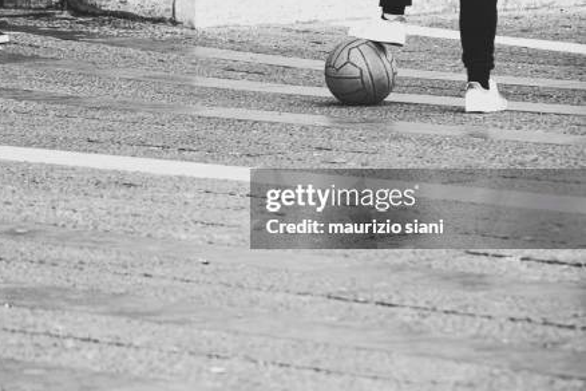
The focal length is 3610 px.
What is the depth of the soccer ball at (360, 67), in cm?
1557.0
